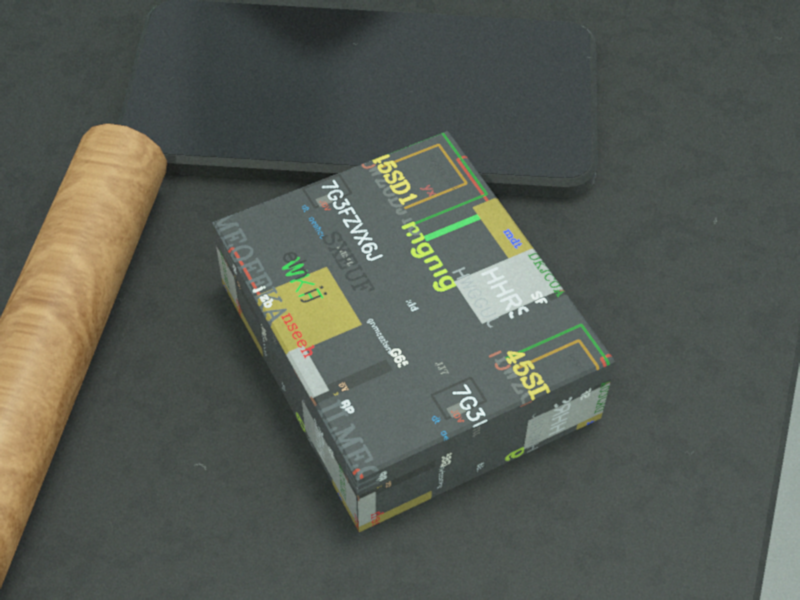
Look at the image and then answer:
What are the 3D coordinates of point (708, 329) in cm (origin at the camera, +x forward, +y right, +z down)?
(36.3, 8.4, 0.8)

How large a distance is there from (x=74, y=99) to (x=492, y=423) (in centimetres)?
17.9

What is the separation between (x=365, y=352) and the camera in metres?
0.323

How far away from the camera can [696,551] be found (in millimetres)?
325

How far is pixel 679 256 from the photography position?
37.7 centimetres

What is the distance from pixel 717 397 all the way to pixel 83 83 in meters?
0.214

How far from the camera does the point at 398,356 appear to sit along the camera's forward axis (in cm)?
32.3

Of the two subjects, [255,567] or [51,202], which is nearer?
[255,567]

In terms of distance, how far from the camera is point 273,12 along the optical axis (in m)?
0.421

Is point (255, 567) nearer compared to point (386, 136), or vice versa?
point (255, 567)

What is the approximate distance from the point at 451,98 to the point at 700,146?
0.076 meters

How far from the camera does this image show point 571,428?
0.341m

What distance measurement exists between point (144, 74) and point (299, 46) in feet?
0.158

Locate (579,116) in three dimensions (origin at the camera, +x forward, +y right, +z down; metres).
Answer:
(0.396, 0.053, -0.055)

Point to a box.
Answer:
(410, 326)

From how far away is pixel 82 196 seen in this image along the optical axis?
0.355 meters

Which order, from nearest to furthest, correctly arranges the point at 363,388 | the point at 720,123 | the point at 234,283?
the point at 363,388 < the point at 234,283 < the point at 720,123

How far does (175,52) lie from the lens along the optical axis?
411 mm
